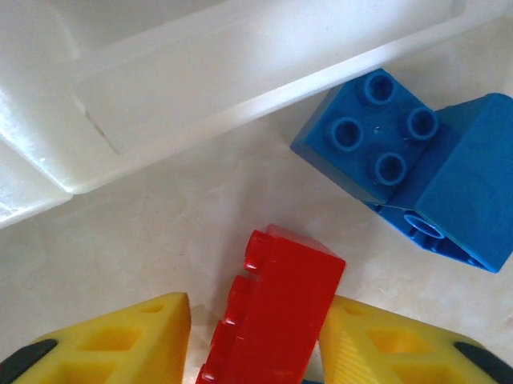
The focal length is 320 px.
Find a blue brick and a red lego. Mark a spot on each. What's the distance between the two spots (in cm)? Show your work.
Blue brick: at (371, 130), depth ≈ 9.1 cm
Red lego: at (262, 344), depth ≈ 7.8 cm
Offset across the image ≈ 6.5 cm
Depth offset = 9.1 - 7.8 = 1.3 cm
Distance = √(offset across the image² + depth offset²) = √(6.5² + 1.3²) = 6.6 cm
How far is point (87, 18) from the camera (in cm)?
9.5
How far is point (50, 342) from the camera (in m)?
0.06
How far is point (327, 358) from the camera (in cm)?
7.9
